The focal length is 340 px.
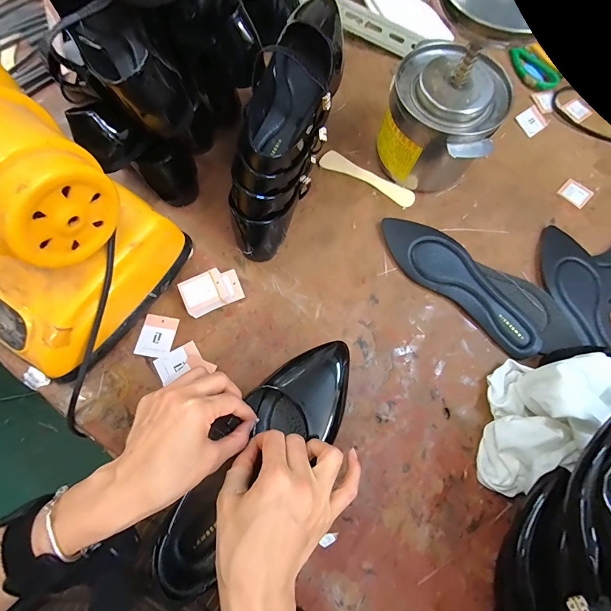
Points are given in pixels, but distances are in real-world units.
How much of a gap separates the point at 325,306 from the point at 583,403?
272 mm

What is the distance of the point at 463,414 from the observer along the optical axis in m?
0.383

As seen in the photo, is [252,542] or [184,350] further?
[184,350]

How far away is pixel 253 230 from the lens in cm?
38.8

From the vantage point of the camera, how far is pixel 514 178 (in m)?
0.492

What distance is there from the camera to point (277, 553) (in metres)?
0.240

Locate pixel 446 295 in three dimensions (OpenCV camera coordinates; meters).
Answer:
(0.179, -0.013, 0.425)

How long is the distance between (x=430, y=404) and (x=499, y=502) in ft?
0.388

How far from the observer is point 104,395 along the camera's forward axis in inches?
14.62

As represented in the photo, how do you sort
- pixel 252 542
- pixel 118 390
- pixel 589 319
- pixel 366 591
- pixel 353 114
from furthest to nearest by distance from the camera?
pixel 353 114, pixel 589 319, pixel 118 390, pixel 366 591, pixel 252 542

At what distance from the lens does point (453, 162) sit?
447 millimetres

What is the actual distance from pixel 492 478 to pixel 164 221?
0.445 m

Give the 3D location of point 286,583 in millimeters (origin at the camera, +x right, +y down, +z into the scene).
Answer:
(-14, 202, 244)

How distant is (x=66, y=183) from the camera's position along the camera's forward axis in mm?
251

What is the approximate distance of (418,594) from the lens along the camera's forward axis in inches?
12.78

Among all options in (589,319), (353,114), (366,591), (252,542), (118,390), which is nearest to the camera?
(252,542)

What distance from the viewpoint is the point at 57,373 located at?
35.1 centimetres

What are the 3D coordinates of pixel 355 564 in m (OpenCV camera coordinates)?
(0.050, 0.258, 0.334)

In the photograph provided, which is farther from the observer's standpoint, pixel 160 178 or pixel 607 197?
pixel 607 197

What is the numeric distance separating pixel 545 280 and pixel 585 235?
0.330 feet

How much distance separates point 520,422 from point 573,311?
0.583ft

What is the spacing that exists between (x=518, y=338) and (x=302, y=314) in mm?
264

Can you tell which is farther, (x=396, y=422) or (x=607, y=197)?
(x=607, y=197)
